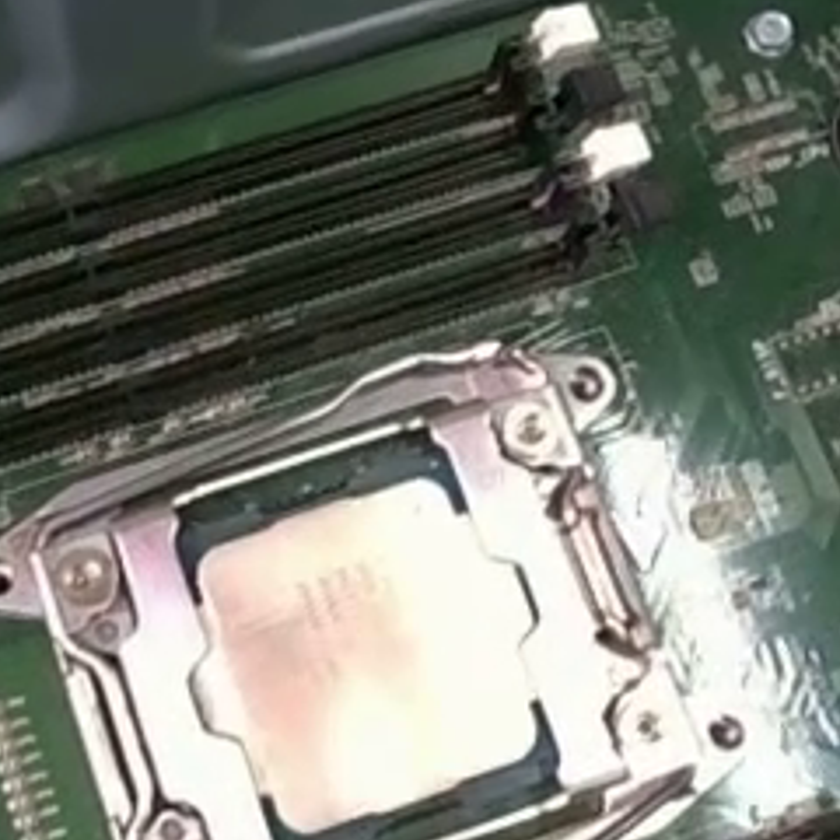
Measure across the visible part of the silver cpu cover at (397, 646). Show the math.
Actual span ≈ 8.3 cm
Edges: (84, 741), (634, 576)
Span in the image = sqrt((634 - 84)^2 + (741 - 576)^2) = 574 px
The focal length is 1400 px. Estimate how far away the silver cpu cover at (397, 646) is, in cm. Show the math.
Depth = focal length * actual span / span in the image = 1400 * 8.3 / 574 = 20.2 cm
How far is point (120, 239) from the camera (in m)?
0.21
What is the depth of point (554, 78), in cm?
21.4
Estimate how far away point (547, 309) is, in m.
0.22
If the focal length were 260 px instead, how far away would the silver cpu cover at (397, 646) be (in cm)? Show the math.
Depth = focal length * actual span / span in the image = 260 * 8.3 / 574 = 3.8 cm
